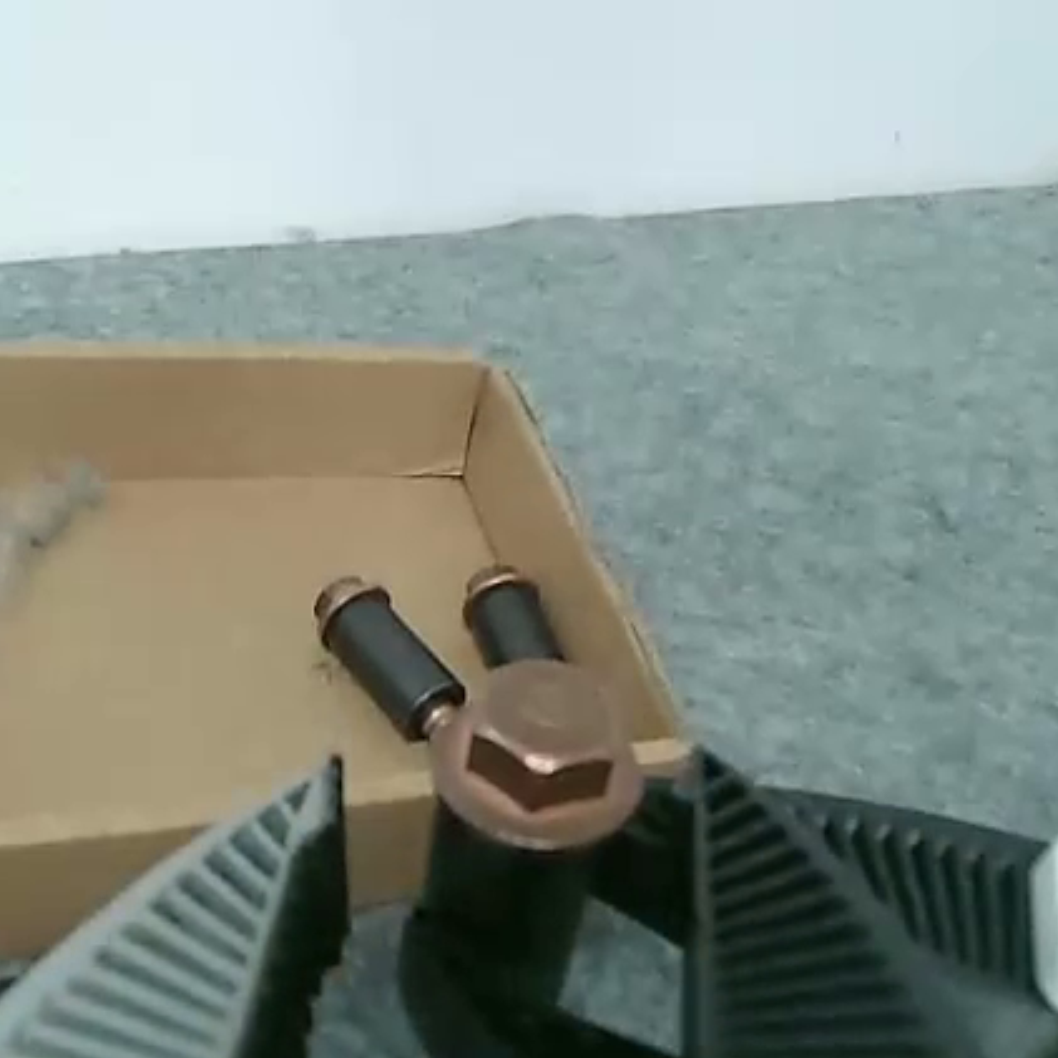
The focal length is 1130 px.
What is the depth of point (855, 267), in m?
0.520
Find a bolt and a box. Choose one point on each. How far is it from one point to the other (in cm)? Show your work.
Bolt: pixel (385, 659), depth: about 28.7 cm
Box: pixel (174, 375), depth: about 33.1 cm
Difference across the image: about 10.4 cm
Depth difference = 33.1 - 28.7 = 4.4 cm
Total distance = sqrt(difference across the image^2 + depth difference^2) = sqrt(10.4^2 + 4.4^2) = 11.3 cm
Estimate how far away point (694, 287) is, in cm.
49.5
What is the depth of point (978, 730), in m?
0.330
